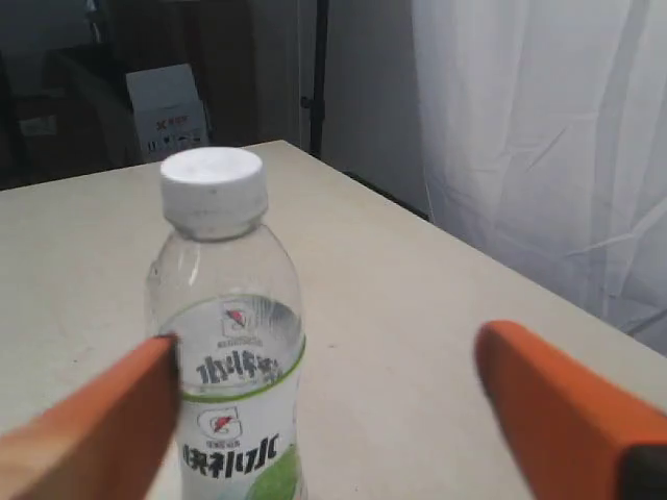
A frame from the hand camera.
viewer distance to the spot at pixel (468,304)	0.51m
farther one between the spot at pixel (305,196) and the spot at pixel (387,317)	the spot at pixel (305,196)
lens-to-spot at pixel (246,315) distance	0.17m
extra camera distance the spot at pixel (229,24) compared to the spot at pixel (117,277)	1.21m
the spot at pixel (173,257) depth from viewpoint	0.17m
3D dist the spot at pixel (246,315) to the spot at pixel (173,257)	0.03m
